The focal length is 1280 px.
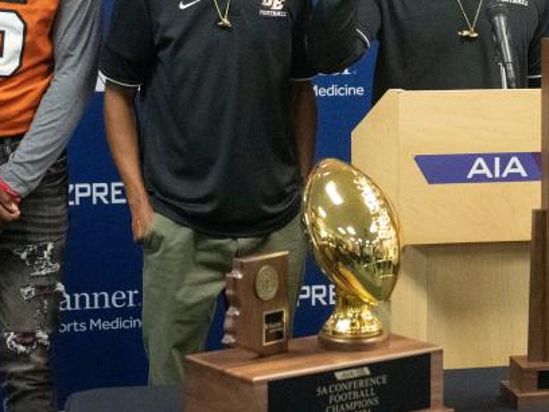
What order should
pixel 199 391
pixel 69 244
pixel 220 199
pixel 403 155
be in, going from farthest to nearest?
pixel 69 244 > pixel 220 199 > pixel 403 155 > pixel 199 391

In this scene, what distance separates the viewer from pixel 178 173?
2448 millimetres

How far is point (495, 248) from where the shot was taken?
184 cm

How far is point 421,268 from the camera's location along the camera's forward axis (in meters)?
1.85

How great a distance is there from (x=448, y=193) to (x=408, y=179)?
0.06 metres

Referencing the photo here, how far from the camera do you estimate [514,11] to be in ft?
7.98

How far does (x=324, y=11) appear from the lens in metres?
2.20

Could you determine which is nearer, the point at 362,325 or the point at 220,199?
the point at 362,325

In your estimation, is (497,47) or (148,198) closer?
(497,47)

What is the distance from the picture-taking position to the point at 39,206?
8.38ft

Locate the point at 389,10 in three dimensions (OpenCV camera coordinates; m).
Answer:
(0.22, -0.38, 2.47)

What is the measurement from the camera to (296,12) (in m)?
2.46

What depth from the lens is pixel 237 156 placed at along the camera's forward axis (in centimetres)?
242

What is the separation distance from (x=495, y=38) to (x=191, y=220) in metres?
0.84

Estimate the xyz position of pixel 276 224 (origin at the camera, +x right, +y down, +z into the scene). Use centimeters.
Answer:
(0, 3, 248)

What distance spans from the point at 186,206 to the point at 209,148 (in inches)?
4.6

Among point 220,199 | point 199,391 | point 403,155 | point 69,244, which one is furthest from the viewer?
point 69,244

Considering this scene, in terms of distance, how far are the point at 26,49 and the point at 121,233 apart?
34.8 inches

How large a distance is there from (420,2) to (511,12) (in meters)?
0.18

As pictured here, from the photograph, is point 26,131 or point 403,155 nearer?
point 403,155

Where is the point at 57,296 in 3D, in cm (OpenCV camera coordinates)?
(-42, 18, 260)

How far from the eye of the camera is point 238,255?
2.46 m

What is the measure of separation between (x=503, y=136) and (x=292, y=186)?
0.78 m
